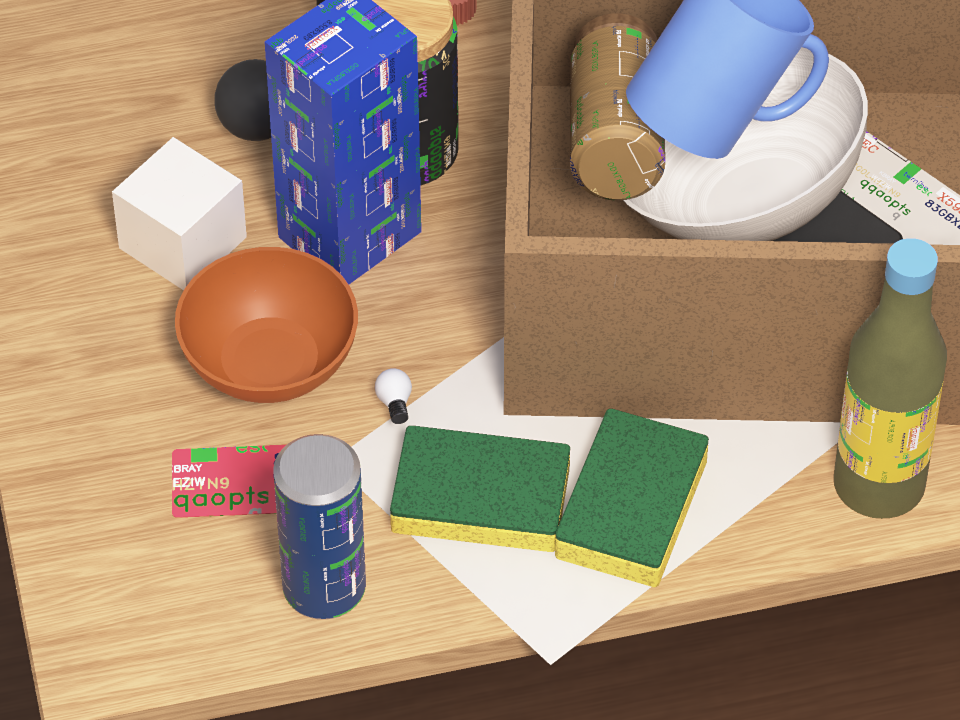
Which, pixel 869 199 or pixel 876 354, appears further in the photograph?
pixel 869 199

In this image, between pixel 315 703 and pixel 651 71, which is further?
pixel 315 703

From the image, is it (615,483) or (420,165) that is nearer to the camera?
(615,483)

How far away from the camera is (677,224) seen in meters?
2.38

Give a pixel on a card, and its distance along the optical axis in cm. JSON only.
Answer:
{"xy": [224, 481], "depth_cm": 238.5}

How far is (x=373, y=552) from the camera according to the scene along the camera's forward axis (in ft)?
7.72

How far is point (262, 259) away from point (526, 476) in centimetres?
24.4

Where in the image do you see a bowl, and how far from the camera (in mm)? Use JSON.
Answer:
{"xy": [266, 323], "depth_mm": 2459}

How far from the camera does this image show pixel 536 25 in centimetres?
253.9

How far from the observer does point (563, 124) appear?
2567mm

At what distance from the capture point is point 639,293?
2312 millimetres

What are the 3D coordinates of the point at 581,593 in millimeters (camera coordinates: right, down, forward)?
(64, 148, 2333)

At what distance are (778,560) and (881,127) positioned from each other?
1.224 ft

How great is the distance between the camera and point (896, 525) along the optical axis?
2.37 metres

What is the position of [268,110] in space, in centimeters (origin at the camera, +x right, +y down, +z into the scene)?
(-14.5, -17.1, 252.3)

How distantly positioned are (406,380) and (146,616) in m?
0.24

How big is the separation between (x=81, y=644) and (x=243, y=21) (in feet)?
1.75

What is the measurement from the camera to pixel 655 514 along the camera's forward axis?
91.95 inches

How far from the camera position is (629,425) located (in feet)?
7.80
